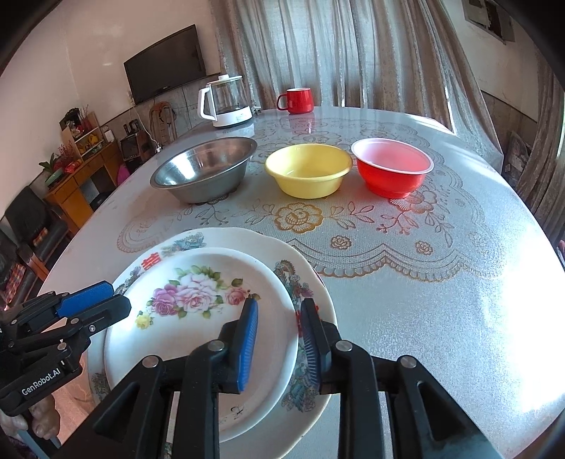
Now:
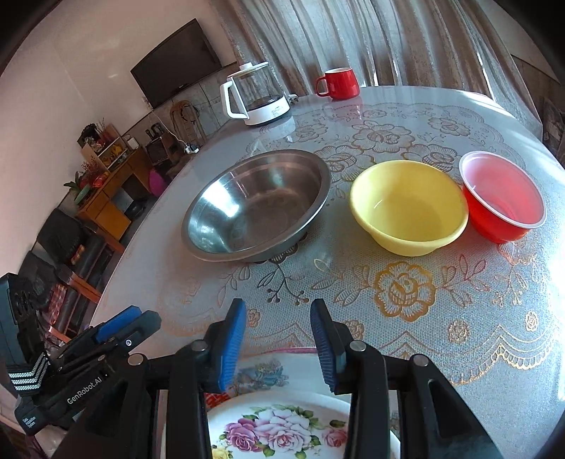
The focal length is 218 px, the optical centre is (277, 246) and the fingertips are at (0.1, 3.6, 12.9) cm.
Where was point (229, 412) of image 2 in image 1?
[159, 273]
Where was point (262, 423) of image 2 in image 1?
[182, 288]
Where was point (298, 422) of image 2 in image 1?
[209, 284]
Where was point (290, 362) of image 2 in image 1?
[209, 234]
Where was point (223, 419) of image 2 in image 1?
[153, 282]
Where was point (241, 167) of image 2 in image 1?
[201, 147]
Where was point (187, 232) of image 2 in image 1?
[154, 178]
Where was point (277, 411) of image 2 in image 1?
[194, 276]
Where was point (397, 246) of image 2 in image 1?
[292, 182]
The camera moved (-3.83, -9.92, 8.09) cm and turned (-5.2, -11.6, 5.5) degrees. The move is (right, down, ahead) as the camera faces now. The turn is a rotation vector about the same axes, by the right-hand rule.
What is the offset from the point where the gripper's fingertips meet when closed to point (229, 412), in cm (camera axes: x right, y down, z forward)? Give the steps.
In image 1: (159, 273)
Lens distortion: too large to triangulate
Estimated depth ≈ 11.3 cm
Right of the camera ≈ -3.3 cm
Down from the camera ≈ 11.3 cm
From the fingertips = (right, down, depth) - fingertips = (-3.3, 11.3, 11.3) - (0.1, 3.6, 12.9) = (-3.4, 7.7, -1.6) cm
Is that point where the fingertips would close? no
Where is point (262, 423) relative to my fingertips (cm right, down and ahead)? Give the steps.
In image 1: (182, 288)
Lens distortion: too large to triangulate
Estimated depth ≈ 11.6 cm
Right of the camera ≈ -1.0 cm
Down from the camera ≈ 12.5 cm
From the fingertips = (right, down, depth) - fingertips = (-1.0, 12.5, 11.6) - (0.1, 3.6, 12.9) = (-1.1, 8.9, -1.3) cm
Is that point where the fingertips would close? no
